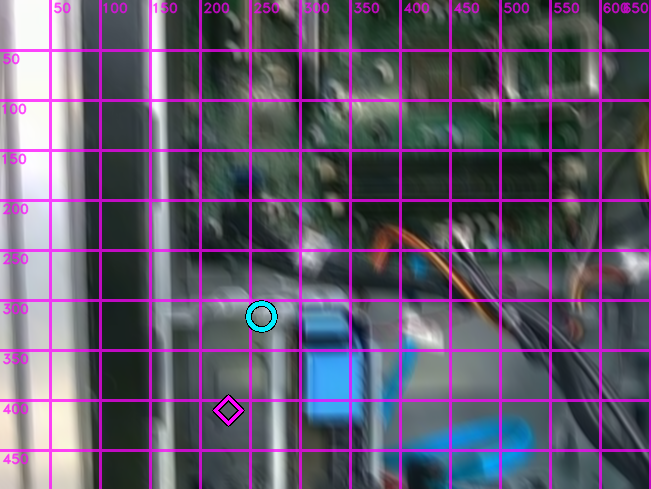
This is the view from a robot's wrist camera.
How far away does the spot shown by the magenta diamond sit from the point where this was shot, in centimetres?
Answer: 35.5
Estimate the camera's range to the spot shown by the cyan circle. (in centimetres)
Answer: 20.4
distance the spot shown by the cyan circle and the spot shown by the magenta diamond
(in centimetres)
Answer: 17.6
